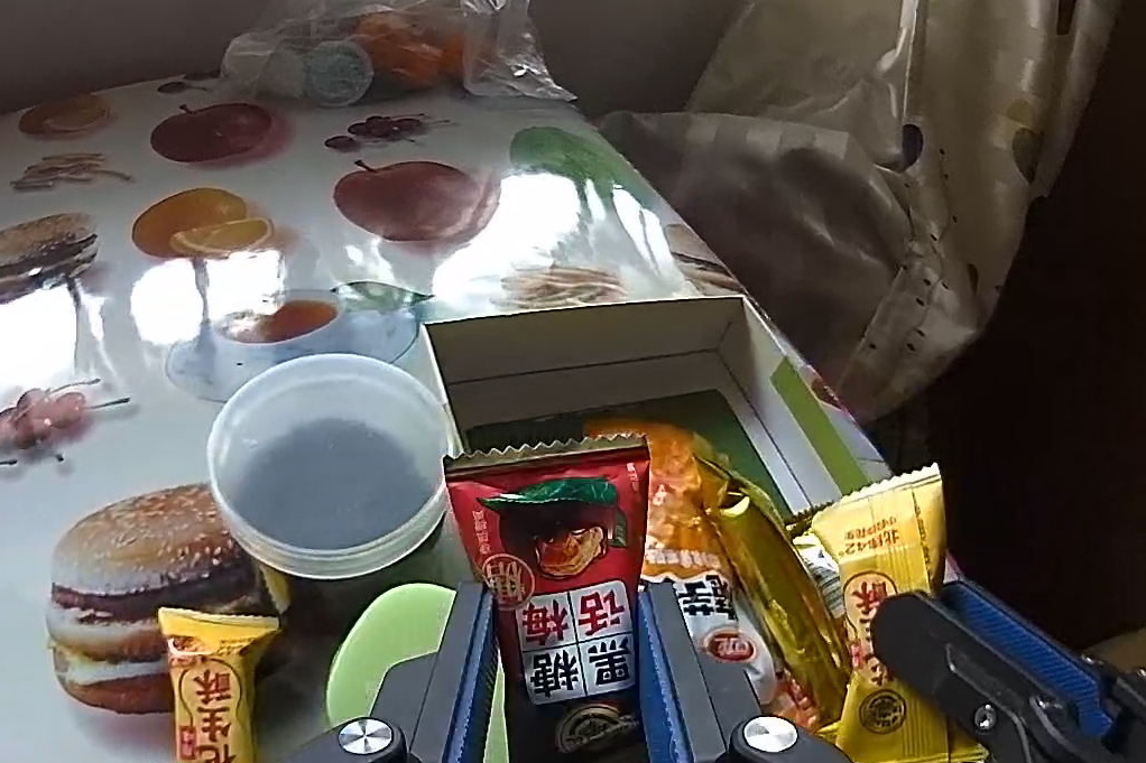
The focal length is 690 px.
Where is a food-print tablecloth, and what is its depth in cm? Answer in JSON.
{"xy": [1, 373], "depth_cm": 23.2}
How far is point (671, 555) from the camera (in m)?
0.230
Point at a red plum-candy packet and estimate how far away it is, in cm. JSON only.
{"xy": [569, 586], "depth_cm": 12.0}
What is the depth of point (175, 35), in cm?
41.8
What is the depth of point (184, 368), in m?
0.258
